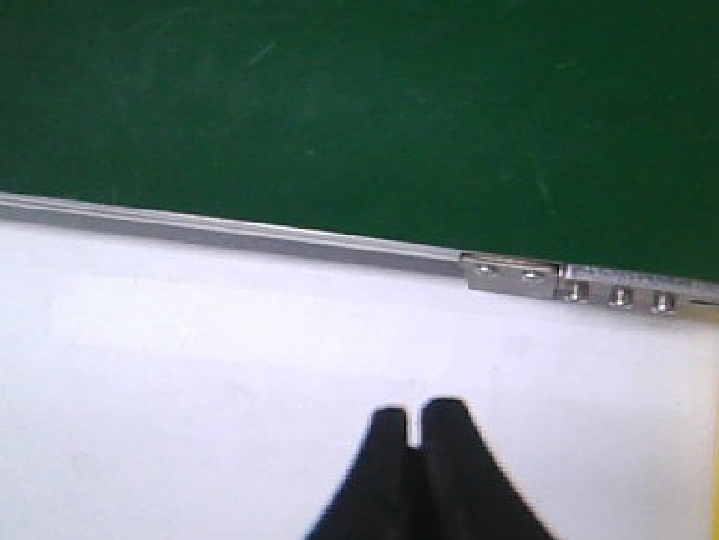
(1) How far into the scene is pixel (364, 468), counting from the camera? In inches, please. A rough figure will do. Don't use digits.
Solution: four inches
(2) How far into the scene is pixel (73, 12), counting from the camera? In inches, please. A rough figure will do. Don't use digits.
Solution: thirteen inches
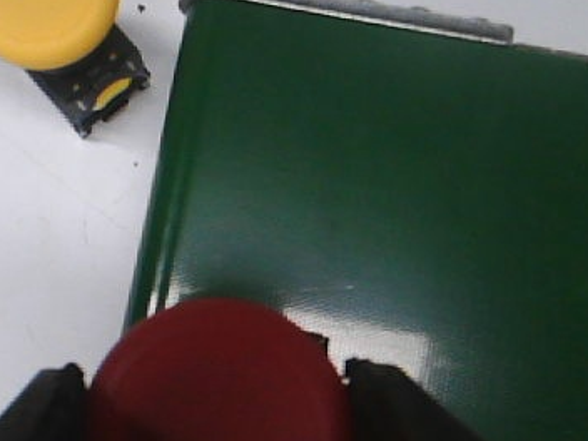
(3) How far into the scene is pixel (124, 24), counting from the camera? In inches, please. A rough figure will do. Don't use digits.
Solution: eleven inches
(4) How far into the scene is pixel (271, 164), counting from the camera? In inches, please. A rough figure will do. Don't use digits.
Solution: eight inches
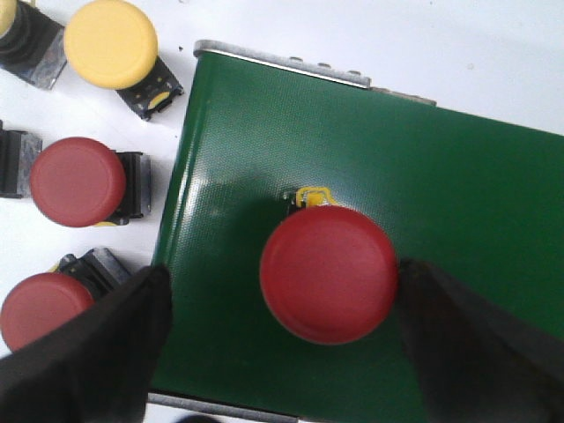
(5) How far into the scene is pixel (411, 288), counting from the camera? In inches, please. A rough figure will do. Don't use digits.
Solution: four inches
(6) How far into the scene is the green belt seen at (423, 176), counting from the camera? In inches, please. A rough figure will do. Don't use digits.
Solution: eight inches
